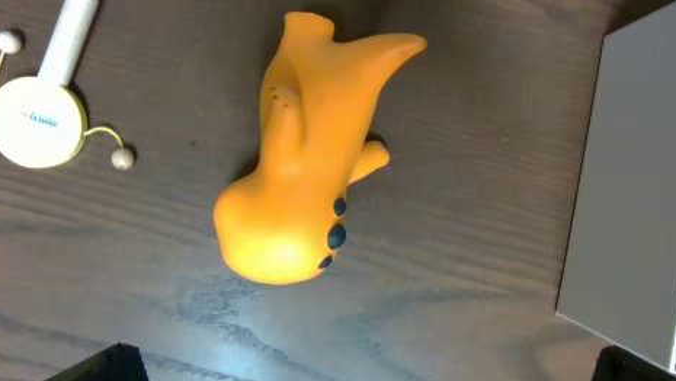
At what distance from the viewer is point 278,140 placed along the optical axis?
0.220 m

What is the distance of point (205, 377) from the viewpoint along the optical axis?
0.949ft

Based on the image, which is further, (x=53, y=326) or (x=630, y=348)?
(x=53, y=326)

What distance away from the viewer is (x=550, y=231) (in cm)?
30.4

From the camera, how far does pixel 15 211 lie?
0.279 m

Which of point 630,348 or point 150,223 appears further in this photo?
point 150,223

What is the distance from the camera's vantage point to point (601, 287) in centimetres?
25.6

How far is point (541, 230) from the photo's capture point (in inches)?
11.96

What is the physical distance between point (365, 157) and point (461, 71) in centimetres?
8.9

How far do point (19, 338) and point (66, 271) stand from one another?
0.155 feet

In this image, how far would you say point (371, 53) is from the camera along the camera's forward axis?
23.3 cm

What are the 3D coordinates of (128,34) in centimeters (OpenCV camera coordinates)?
(-12.1, -9.1, 28.2)

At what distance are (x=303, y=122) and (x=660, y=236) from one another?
177 mm

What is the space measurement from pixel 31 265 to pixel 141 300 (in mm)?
65

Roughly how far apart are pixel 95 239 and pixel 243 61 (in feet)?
0.447

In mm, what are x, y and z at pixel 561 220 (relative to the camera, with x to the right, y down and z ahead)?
(149, 20, 305)

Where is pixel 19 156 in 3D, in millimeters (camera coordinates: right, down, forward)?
(-177, -19, 271)

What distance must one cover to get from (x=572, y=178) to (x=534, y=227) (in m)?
0.042

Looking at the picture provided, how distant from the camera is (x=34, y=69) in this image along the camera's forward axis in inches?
10.96

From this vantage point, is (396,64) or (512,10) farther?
(512,10)

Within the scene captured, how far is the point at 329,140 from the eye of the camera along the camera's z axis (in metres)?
0.228
